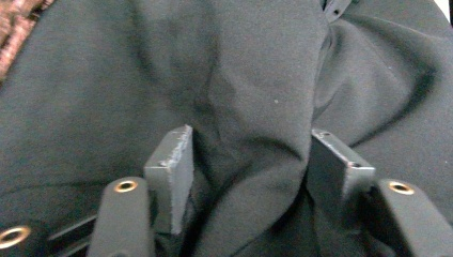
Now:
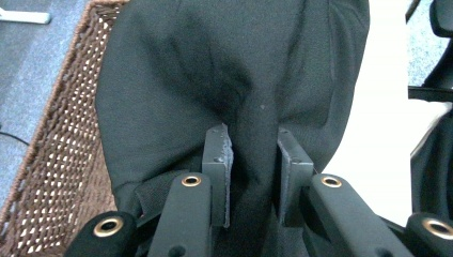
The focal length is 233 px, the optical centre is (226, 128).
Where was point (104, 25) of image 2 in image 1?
out of view
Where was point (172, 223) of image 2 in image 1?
on the gripper
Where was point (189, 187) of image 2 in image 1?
on the gripper
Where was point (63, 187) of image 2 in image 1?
out of view
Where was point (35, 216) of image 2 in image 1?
out of view
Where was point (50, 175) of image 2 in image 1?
out of view
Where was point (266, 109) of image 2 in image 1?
moved
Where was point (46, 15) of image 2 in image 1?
out of view
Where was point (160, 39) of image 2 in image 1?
moved
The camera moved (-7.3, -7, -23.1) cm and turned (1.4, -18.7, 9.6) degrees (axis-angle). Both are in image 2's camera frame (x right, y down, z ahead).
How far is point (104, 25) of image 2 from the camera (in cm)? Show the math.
In image 1: out of view, so can't triangulate
Depth ≈ 39.5 cm
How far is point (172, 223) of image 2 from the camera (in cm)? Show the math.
In image 1: it moves with the camera, so can't triangulate
Depth ≈ 5.4 cm
